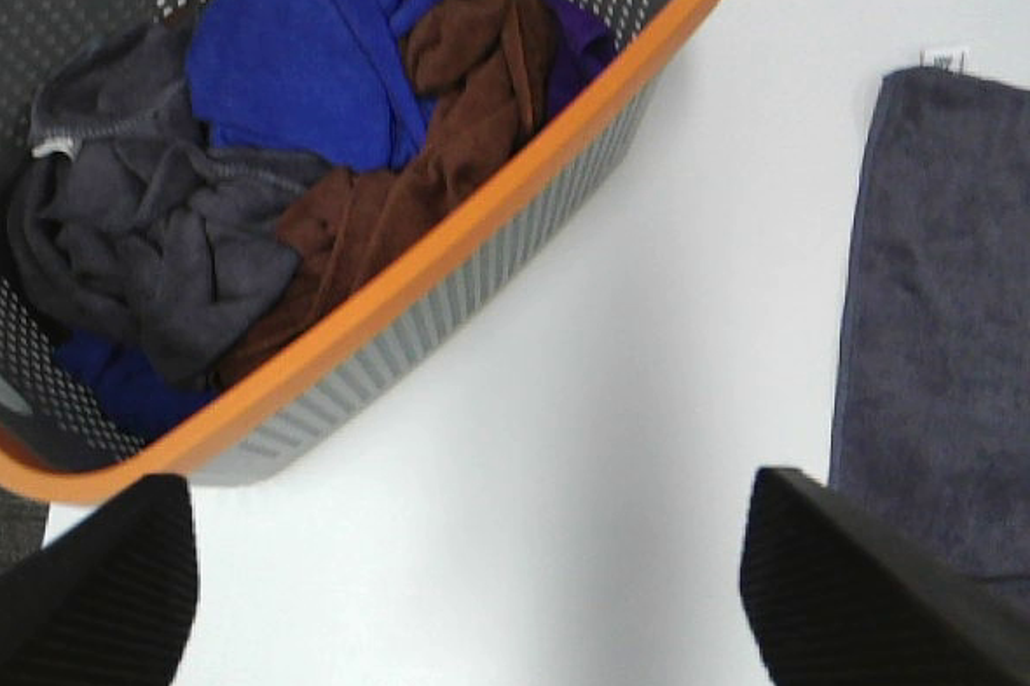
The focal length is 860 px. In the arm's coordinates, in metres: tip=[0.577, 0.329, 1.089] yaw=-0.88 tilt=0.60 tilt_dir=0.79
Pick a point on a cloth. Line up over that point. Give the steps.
Cloth: pixel (294, 60)
Spot straight below the gripper: (494, 517)
Offset right in the picture: about -0.110 m
Offset up in the picture: about 0.240 m
Picture right, in the arm's axes = (cos(yaw), sin(yaw)) = (cos(-0.88), sin(-0.88)) = (0.637, -0.771)
Picture up, in the arm's axes = (-sin(yaw), cos(yaw)) = (0.771, 0.637)
Move = offset right * picture right + offset up * picture up = -0.110 * (0.637, -0.771) + 0.240 * (0.771, 0.637) = (0.115, 0.238) m
Target = tip + move = (0.577, 0.329) + (0.115, 0.238) = (0.692, 0.567) m
Length of the move = sqrt(0.115^2 + 0.238^2) = 0.264 m
Lined up before the move (within 0.02 m)? 0.264 >= 0.02, so no
